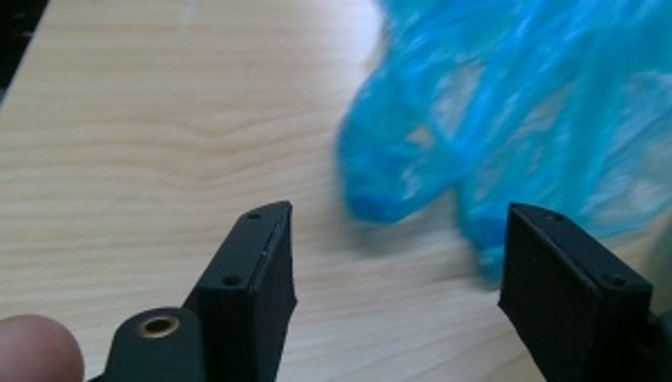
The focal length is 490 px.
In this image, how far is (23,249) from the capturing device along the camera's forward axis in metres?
0.17

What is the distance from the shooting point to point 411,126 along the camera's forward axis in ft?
0.70

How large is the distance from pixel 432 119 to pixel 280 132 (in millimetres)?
67

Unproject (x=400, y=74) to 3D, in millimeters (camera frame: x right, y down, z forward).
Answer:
(31, -55, 232)

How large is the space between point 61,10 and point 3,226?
14.9 cm

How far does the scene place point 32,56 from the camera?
0.24 meters

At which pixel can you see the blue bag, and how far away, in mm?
(554, 88), 232 mm

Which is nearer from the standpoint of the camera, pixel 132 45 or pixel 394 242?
pixel 394 242

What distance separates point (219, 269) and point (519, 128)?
178mm

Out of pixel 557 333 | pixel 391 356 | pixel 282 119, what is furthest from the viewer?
pixel 282 119

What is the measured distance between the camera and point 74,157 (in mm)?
199

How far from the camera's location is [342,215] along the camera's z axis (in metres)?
0.18

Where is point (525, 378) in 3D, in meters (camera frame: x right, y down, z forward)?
(0.058, 0.058, 0.144)

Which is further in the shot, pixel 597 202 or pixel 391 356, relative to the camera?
pixel 597 202

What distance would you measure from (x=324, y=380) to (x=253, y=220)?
0.07 metres

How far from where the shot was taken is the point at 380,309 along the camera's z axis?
15.9cm

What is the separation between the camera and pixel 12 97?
8.74 inches

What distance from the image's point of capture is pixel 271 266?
81 millimetres
